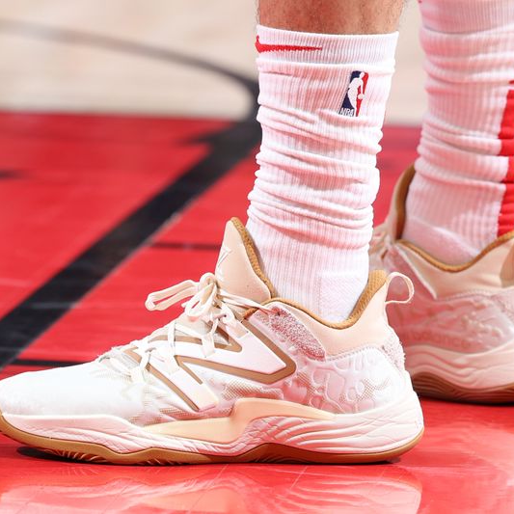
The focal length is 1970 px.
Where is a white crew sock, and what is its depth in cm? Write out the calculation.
Location: (319, 162)
Edge pixels: (313, 310), (325, 35)
Span in the image = sqrt((325 - 313)^2 + (310 - 35)^2) = 275 px
Physical span: about 19.8 cm
Depth = focal length * physical span / span in the image = 1970 * 19.8 / 275 = 141.8 cm
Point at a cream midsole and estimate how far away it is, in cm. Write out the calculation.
Location: (246, 429)
Edge pixels: (6, 420), (422, 426)
Span in the image = sqrt((422 - 6)^2 + (426 - 420)^2) = 416 px
Physical span: about 30.4 cm
Depth = focal length * physical span / span in the image = 1970 * 30.4 / 416 = 144.0 cm
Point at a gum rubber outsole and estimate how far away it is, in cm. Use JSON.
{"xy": [176, 454], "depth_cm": 143.1}
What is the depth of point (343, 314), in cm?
144.9
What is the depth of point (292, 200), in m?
1.421
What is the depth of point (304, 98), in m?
1.405
